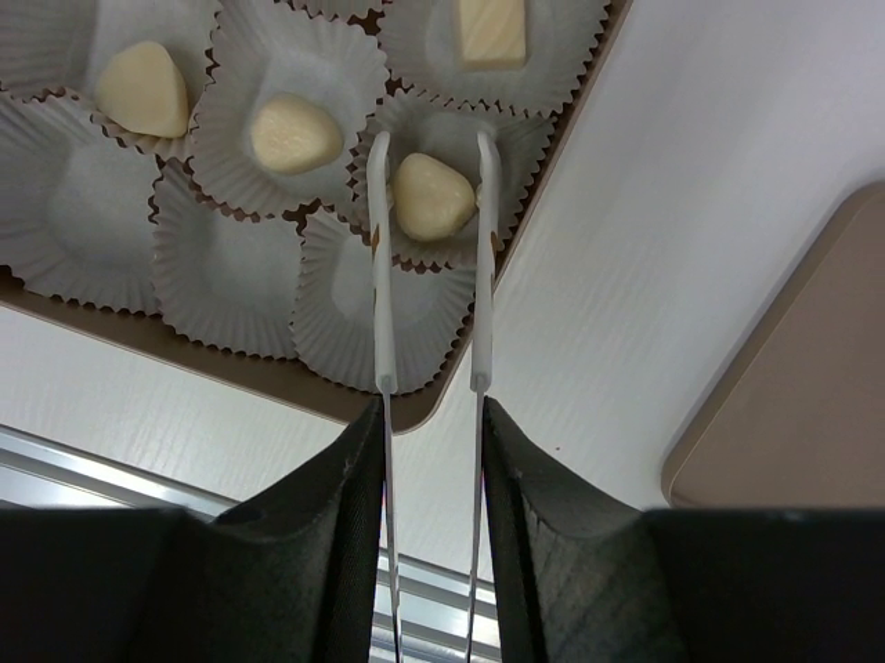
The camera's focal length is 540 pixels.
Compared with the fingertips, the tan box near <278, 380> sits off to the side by 6.0 cm left.
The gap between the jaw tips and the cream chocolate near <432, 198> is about 8.5 cm.
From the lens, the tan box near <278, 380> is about 20.8 cm away.
